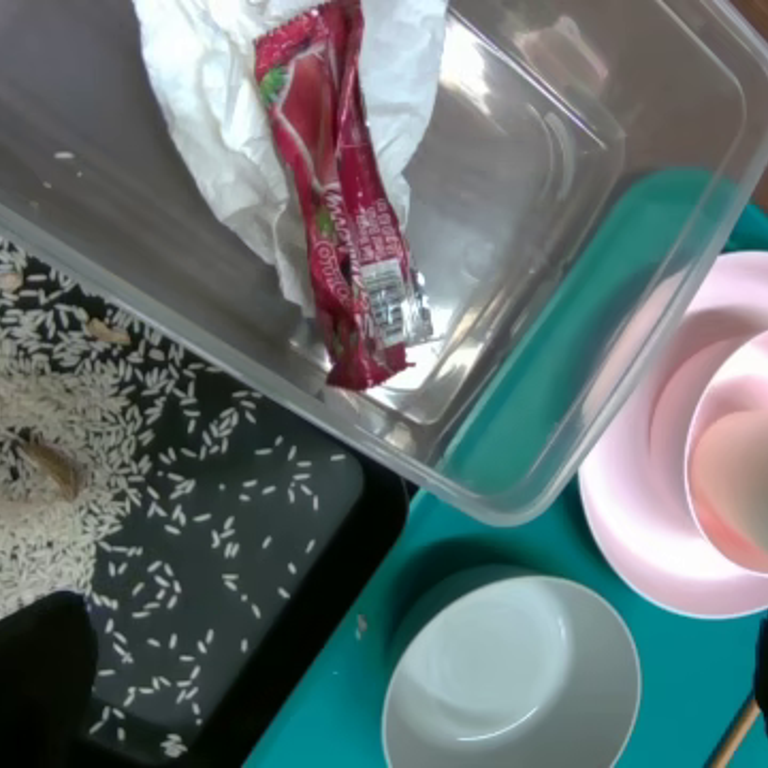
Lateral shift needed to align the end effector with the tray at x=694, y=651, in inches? 5.7in to the right
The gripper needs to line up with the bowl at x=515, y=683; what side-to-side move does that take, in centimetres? 4.3cm to the right
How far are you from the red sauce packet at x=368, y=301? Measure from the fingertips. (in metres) 0.189m
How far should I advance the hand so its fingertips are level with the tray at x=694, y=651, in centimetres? 20.6cm
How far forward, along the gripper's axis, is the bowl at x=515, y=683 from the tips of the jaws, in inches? 6.9in
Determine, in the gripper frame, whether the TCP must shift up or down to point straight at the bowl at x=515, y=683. down
